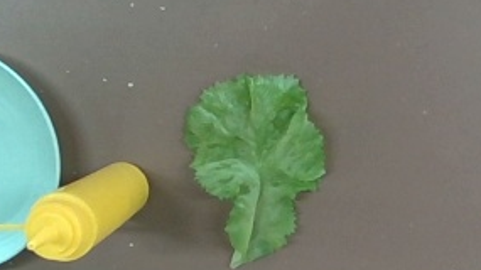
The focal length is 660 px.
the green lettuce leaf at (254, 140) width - 10.9 centimetres
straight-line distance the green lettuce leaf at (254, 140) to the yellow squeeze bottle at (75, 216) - 17.4 centimetres
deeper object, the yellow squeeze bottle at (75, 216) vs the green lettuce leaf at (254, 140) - The green lettuce leaf
